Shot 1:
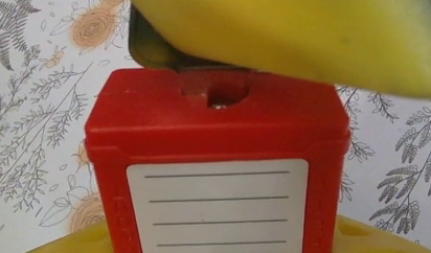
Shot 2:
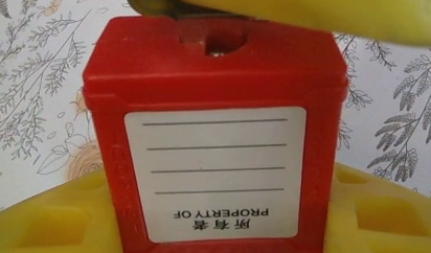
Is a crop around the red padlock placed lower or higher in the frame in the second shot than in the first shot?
higher
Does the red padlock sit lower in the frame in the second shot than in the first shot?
no
